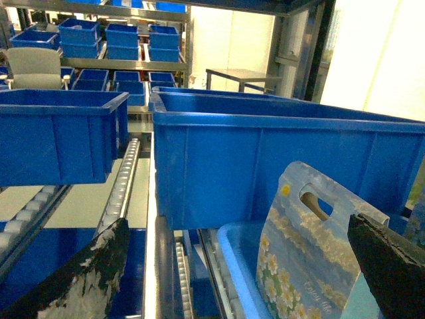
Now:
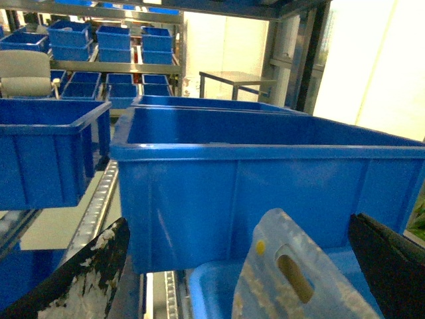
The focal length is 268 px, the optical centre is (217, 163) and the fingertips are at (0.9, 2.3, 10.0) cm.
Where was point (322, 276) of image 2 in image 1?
[340, 198]
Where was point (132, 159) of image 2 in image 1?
[172, 124]
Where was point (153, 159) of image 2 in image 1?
[190, 124]
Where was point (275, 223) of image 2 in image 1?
[297, 170]
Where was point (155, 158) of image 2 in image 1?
[192, 123]
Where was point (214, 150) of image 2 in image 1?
[242, 118]
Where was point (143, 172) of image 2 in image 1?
[180, 136]
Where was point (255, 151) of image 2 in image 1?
[276, 120]
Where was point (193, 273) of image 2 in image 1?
[219, 230]
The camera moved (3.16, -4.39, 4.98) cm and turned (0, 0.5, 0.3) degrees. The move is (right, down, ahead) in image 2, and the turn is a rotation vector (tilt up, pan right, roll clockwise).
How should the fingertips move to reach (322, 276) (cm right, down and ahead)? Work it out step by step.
In image 1: (340, 198)
Lens distortion: small
With the camera's turn undone = (340, 198) rotated by (0, -0.5, -0.3) degrees = (337, 197)
Disparity in y = 197 - 276 = -79 px
Pixels from centre = 197 - 163 = 34 px
Depth = (focal length * move down - pixels from centre * move ahead) / disparity = (268 * (-4.39) - 34 * 4.98) / (-79) = (-1176.52 - 169.32) / (-79) = -1345.84 / (-79) = 17.0 cm
Right of the camera = (x - centre x) * depth / focal length = (322 - 217) * 17.0 / 268 = 6.7 cm
Down from the camera = (y - centre y) * depth / focal length = (276 - 163) * 17.0 / 268 = 7.2 cm
From the fingertips = (right, down, depth) - fingertips = (6.7, 7.2, 17.0) - (0.9, 2.3, 10.0) = (5.8, 4.9, 7.0) cm
Between the fingers? no
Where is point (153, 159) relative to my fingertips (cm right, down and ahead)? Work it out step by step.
In image 1: (190, 124)
Lens distortion: small
With the camera's turn undone = (190, 124) rotated by (0, -0.5, -0.3) degrees = (187, 124)
Disparity in y = 124 - 159 = -35 px
Pixels from centre = 124 - 163 = -39 px
Depth = (focal length * move down - pixels from centre * move ahead) / disparity = (268 * (-4.39) - (-39) * 4.98) / (-35) = (-1176.52 - (-194.22)) / (-35) = -982.3 / (-35) = 28.1 cm
Right of the camera = (x - centre x) * depth / focal length = (153 - 217) * 28.1 / 268 = -6.7 cm
Down from the camera = (y - centre y) * depth / focal length = (159 - 163) * 28.1 / 268 = -0.4 cm
From the fingertips = (right, down, depth) - fingertips = (-6.7, -0.4, 28.1) - (0.9, 2.3, 10.0) = (-7.6, -2.7, 18.1) cm
Between the fingers? no
